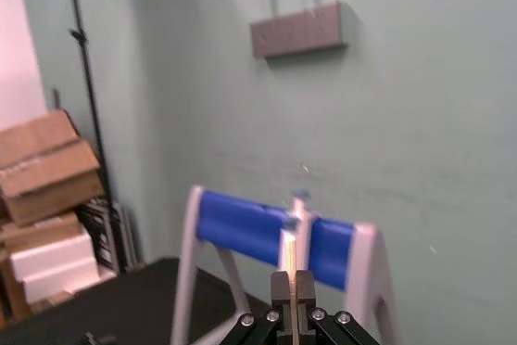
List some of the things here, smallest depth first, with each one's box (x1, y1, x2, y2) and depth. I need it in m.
1. grey electrical outlet box: [250, 1, 349, 58], 0.777 m
2. white box: [11, 230, 95, 282], 1.553 m
3. white box: [23, 257, 99, 303], 1.657 m

